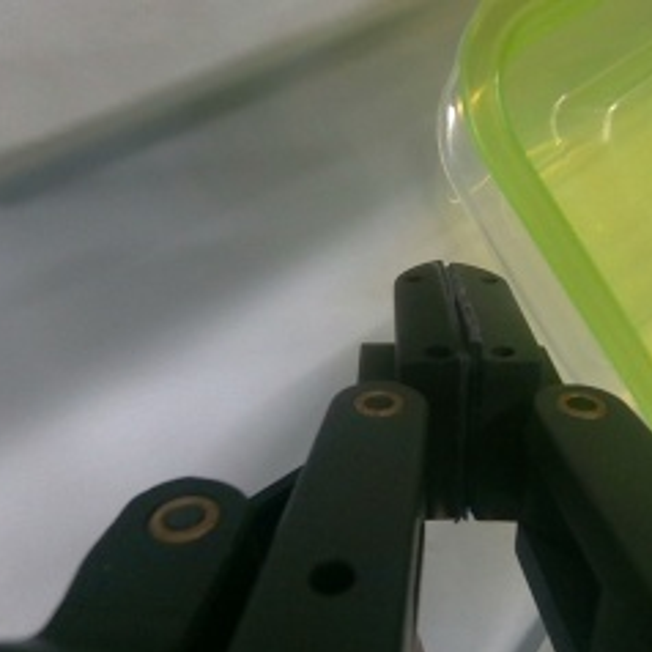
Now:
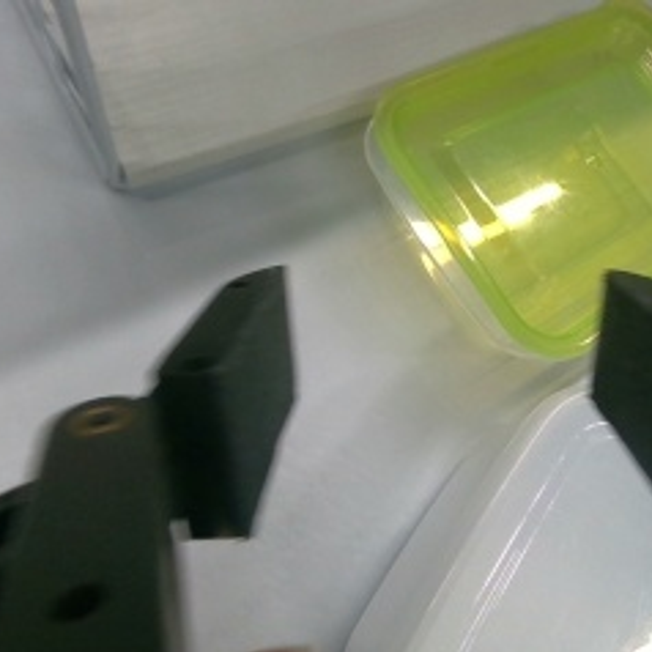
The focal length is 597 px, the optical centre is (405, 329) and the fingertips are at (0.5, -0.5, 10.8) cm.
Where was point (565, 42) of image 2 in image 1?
out of view
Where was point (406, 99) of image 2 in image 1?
[522, 24]
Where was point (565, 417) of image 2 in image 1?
out of view
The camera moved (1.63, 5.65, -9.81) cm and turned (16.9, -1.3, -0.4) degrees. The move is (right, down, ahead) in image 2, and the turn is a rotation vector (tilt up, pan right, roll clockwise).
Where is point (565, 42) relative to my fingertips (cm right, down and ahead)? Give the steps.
Same point in image 1: out of view, so can't triangulate
Depth by eye ≈ 23.2 cm
Right of the camera = (x - centre x) × depth / focal length = (565 - 405) × 23.2 / 597 = 6.2 cm
Down from the camera = (y - centre y) × depth / focal length = (42 - 329) × 23.2 / 597 = -11.2 cm
From the fingertips = (right, down, depth) - fingertips = (6.2, -11.2, 23.2) - (0.5, -0.5, 10.8) = (5.7, -10.7, 12.4) cm
If I closed now, would that point be between the fingertips? no
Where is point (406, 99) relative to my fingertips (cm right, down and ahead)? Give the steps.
Same point in image 1: (522, 24)
Lens distortion: small
Without the rotation = (522, 24) rotated by (-16.9, 1.3, 0.4) degrees = (526, 222)
Disparity in y = 222 - 99 = 123 px
Pixels from centre = 222 - 329 = -107 px
Depth = (focal length × move down - pixels from centre × move ahead) / disparity = (597 × 5.65 - (-107) × (-9.81)) / 123 = (3373.05 - 1049.67) / 123 = 2323.38 / 123 = 18.9 cm
Right of the camera = (x - centre x) × depth / focal length = (406 - 405) × 18.9 / 597 = 0.0 cm
Down from the camera = (y - centre y) × depth / focal length = (99 - 329) × 18.9 / 597 = -7.3 cm
From the fingertips = (right, down, depth) - fingertips = (0.0, -7.3, 18.9) - (0.5, -0.5, 10.8) = (-0.5, -6.8, 8.1) cm
If I closed now, would that point be between the fingertips? no
